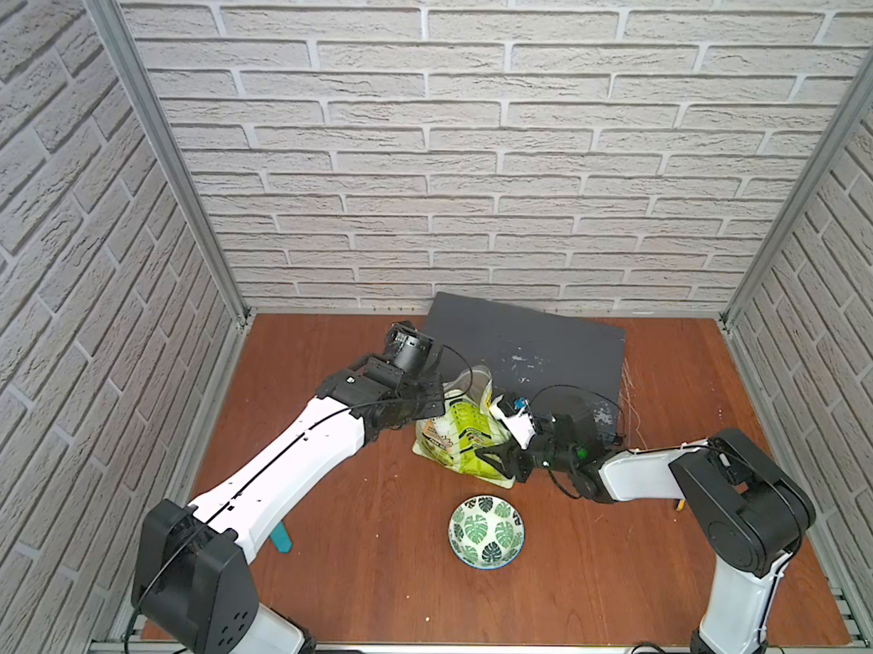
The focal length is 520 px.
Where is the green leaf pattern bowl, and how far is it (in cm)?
(487, 532), 89.0 cm
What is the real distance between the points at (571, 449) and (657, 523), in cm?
27.0
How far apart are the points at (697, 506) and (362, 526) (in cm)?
57.4
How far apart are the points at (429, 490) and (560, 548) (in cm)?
25.1
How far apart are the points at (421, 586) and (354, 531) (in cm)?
15.1
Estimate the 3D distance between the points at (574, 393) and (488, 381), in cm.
15.5
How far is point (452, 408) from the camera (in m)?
0.86
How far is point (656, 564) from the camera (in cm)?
86.5
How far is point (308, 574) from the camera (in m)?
0.85
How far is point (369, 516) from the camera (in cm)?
91.6
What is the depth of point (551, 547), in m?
0.88
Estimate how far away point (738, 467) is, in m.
0.58
